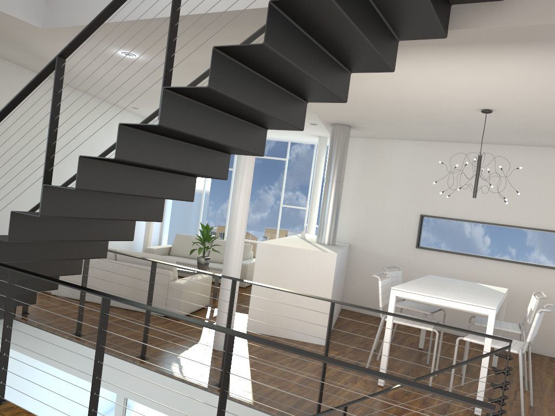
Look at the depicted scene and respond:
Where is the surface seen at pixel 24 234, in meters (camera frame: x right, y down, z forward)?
(-1.41, 0.08, 2.68)

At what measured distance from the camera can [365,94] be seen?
3917mm

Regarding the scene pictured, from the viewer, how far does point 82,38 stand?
241cm

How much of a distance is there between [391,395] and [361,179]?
10.7 feet

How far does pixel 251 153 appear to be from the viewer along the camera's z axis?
2.82 m

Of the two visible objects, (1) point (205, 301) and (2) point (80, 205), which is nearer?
(2) point (80, 205)

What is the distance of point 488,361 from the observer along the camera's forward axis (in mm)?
3152

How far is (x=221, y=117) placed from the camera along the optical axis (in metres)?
2.50

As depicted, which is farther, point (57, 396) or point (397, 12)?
point (57, 396)

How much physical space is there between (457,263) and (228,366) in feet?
14.1

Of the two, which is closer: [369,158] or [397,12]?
[397,12]

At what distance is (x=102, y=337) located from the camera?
2.18 meters

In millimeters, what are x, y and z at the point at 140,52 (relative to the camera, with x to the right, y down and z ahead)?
(-1222, -1499, 4291)

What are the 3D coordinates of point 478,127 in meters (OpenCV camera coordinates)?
(1.93, -0.89, 4.61)

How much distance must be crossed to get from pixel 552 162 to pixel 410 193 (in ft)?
4.98

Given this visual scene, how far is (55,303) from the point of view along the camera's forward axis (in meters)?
4.61

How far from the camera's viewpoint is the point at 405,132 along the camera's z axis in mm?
5391

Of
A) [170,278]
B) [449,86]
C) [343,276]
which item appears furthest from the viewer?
[343,276]

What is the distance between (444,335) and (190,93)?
4.36 meters

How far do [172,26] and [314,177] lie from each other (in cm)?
580

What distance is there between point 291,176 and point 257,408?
251 inches

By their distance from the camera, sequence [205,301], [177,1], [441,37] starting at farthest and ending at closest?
[205,301], [441,37], [177,1]

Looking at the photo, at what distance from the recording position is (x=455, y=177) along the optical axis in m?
5.57
